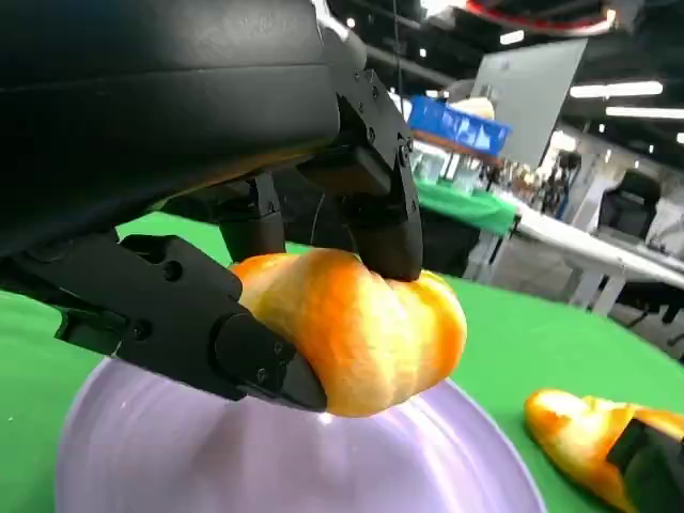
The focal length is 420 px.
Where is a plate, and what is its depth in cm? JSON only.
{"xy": [160, 460], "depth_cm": 16.5}
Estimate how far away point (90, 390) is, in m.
0.16
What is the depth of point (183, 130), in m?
0.06
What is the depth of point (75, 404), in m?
0.15
